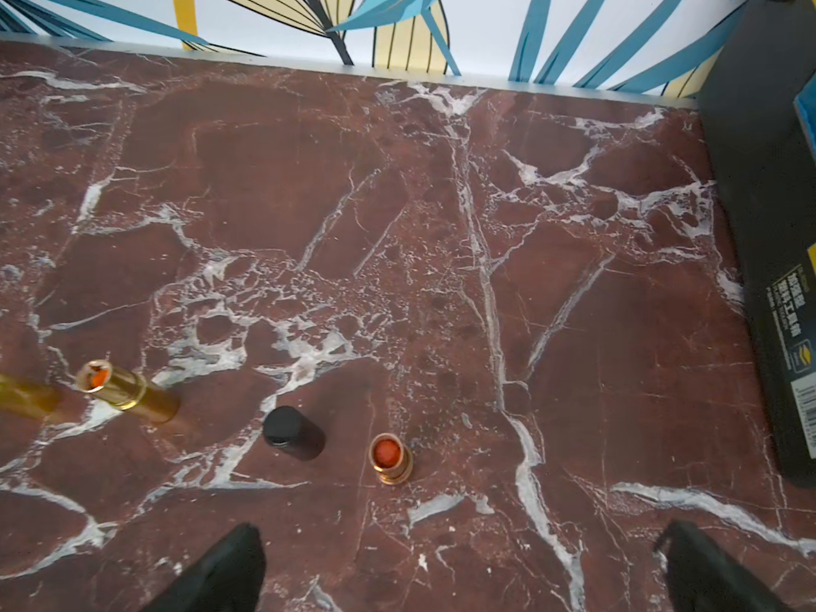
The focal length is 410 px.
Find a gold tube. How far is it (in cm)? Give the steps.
Location: (105, 381)
Edges: (80, 368), (175, 413)
Size in the image = √((175 − 80)² + (413 − 368)²) = 105 px
Real size ≈ 5.6 cm
Distance from the camera = focal length × real size ÷ size in the image = 410 × 5.6 ÷ 105 = 21.9 cm
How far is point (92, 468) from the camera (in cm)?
24.1
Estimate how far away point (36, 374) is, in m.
0.262
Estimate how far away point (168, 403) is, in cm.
24.9
